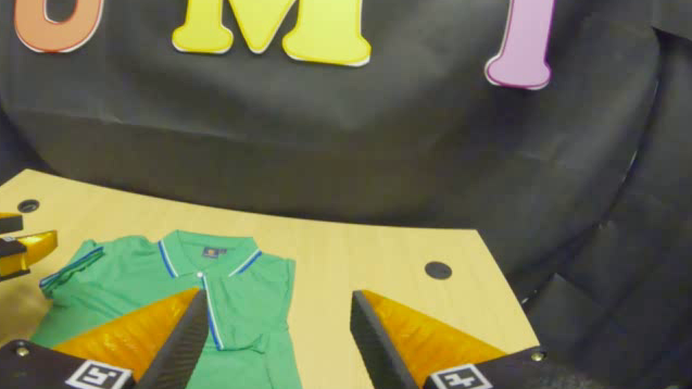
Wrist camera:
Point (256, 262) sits 57.5 cm from the camera.
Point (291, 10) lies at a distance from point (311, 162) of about 31.5 cm.
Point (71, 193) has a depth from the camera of 59.8 cm.
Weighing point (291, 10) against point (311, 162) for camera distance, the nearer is point (291, 10).
